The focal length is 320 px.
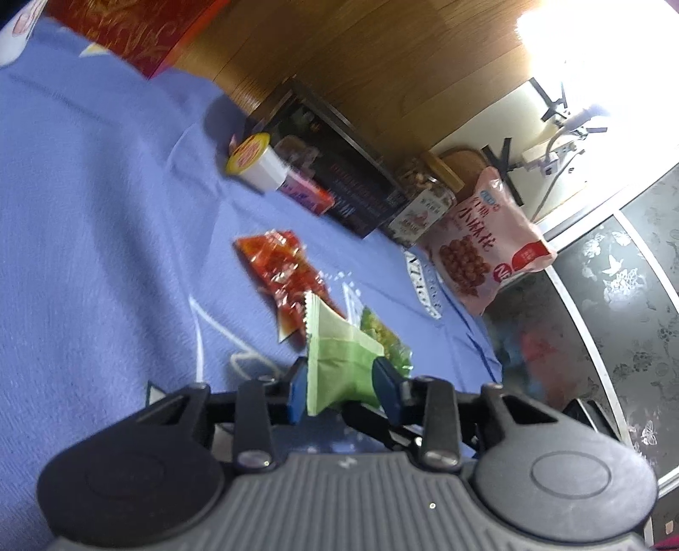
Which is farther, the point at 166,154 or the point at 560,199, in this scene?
the point at 560,199

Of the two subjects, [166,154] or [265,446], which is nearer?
[265,446]

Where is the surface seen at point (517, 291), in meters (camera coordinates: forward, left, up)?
(0.773, -0.464, 0.001)

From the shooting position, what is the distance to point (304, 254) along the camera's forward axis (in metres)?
0.264

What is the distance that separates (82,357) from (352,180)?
1.027ft

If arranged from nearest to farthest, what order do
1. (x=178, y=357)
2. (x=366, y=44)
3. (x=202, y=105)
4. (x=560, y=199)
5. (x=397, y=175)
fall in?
1. (x=178, y=357)
2. (x=202, y=105)
3. (x=366, y=44)
4. (x=397, y=175)
5. (x=560, y=199)

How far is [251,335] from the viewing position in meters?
0.179

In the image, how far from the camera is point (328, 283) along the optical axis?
279mm

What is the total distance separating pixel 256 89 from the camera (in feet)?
1.206

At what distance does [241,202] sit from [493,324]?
0.757 metres

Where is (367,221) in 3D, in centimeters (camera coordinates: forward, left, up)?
(39.6, -2.6, 9.0)

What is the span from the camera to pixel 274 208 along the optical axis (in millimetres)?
275

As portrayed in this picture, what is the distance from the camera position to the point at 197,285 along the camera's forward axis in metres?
0.164

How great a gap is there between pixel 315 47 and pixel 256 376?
1.361 ft

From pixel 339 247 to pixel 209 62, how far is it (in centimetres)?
31.5

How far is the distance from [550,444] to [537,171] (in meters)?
0.703

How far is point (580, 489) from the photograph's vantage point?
0.041 meters

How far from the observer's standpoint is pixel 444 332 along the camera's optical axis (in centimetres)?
43.9

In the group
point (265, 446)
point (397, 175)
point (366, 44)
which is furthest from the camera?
point (397, 175)

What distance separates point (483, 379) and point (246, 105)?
0.573 metres

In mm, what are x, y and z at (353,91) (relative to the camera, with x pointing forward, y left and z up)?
(403, -9, 298)

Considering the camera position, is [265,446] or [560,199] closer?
[265,446]

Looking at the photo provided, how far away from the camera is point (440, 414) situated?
0.258 feet
